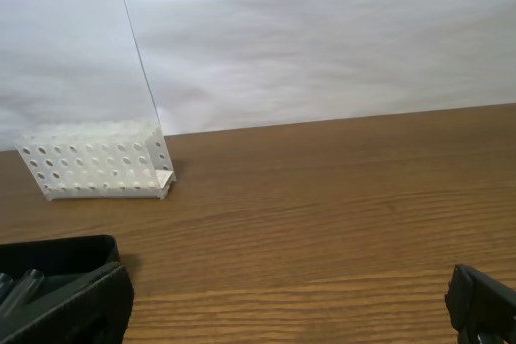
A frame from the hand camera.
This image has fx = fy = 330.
Question: Could you tell me how far to the left or right the test tube near (x=24, y=290) is from the fingers? Tell me briefly.
Answer: That's 26.4 centimeters left.

Question: Need depth of the test tube near (x=24, y=290) from the camera. Tell me briefly.
Answer: The test tube near (x=24, y=290) sits about 32.0 centimeters away.

Question: In the wrist-mounted camera's picture, how far above or below the tool's aim does the test tube near (x=24, y=290) appear? Tell me briefly.
Answer: I'd say 17.1 centimeters down.

